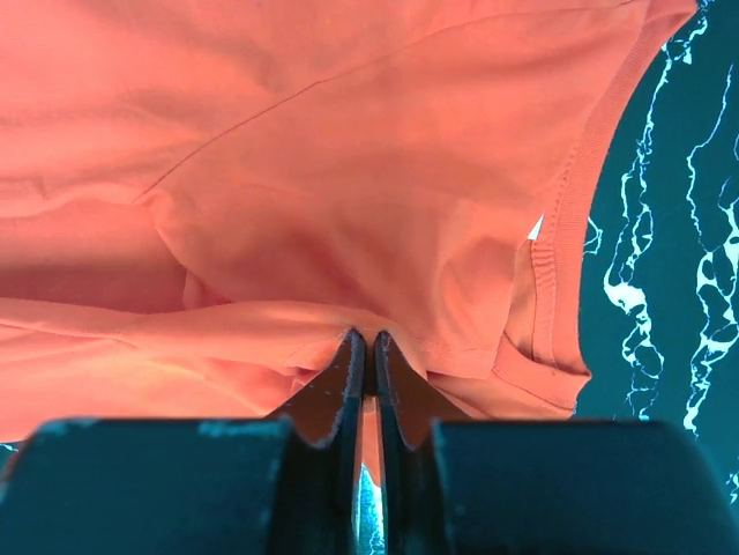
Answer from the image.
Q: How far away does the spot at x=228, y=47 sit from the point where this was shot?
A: Roughly 168 millimeters.
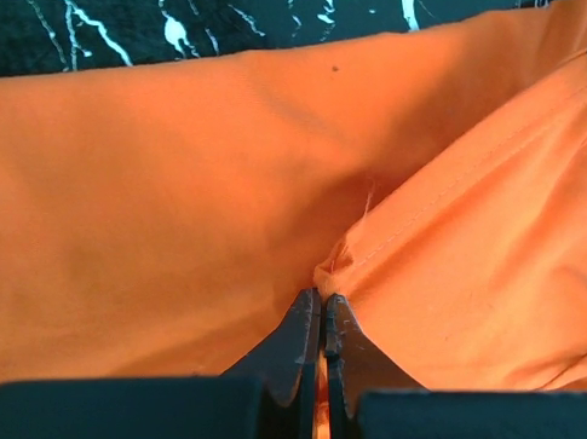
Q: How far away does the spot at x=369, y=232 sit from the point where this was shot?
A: Roughly 152 millimeters.
